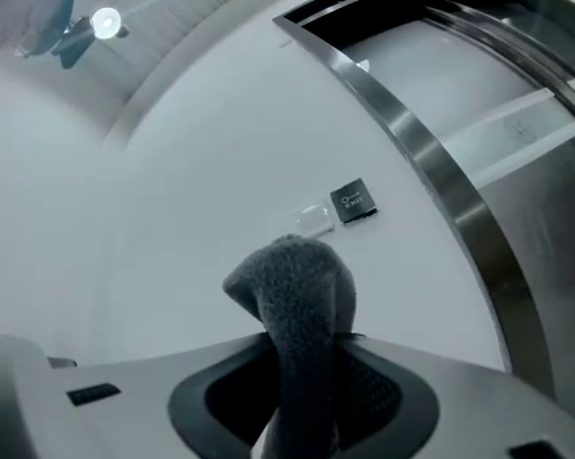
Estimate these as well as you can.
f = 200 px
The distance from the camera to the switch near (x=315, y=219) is 51.8 cm.
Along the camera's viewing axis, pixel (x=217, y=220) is 72.3 cm out.
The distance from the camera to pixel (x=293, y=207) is 57.2 cm.
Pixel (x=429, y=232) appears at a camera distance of 35.9 cm.
